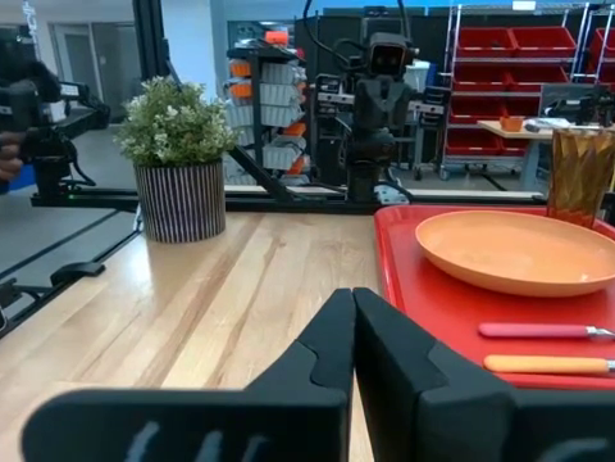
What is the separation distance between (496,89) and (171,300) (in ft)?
14.671

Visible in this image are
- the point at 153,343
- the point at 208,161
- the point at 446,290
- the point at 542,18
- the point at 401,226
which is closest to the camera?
the point at 153,343

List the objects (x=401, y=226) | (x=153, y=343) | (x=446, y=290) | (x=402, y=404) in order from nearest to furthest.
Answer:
(x=402, y=404) → (x=153, y=343) → (x=446, y=290) → (x=401, y=226)

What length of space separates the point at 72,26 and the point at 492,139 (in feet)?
15.742

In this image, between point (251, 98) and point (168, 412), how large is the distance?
286.3cm

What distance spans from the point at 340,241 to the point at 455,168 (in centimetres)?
436.3

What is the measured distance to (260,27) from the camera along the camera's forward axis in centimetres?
440.9

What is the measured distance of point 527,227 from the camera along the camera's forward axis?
60.4cm

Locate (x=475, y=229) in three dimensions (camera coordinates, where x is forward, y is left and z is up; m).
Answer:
(0.610, -0.248, 0.003)

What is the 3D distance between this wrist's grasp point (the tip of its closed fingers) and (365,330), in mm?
25

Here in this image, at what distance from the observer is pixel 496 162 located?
4.545m

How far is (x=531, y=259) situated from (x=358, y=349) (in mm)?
543

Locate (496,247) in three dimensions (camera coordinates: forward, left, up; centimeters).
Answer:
(58.3, -26.6, -2.3)

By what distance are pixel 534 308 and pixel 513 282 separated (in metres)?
0.044

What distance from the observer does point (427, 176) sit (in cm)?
446.1

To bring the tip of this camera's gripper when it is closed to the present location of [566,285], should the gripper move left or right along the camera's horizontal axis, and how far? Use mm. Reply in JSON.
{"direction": "right", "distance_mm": 256}

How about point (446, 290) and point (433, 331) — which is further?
point (446, 290)

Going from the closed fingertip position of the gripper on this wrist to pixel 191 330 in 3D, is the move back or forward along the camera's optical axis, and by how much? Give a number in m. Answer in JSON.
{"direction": "forward", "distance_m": 0.304}

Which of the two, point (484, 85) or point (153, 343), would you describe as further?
point (484, 85)

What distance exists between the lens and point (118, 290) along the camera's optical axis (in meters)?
0.490

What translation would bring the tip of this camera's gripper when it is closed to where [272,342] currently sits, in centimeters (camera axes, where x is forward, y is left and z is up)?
(28.7, 4.4, -8.7)

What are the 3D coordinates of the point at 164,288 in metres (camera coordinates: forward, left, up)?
(0.496, 0.171, -0.068)

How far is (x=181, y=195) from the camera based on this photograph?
23.56 inches

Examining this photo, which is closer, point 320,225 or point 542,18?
point 320,225

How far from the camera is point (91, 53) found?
15.314ft

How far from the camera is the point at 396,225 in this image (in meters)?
0.680

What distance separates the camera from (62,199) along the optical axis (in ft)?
2.630
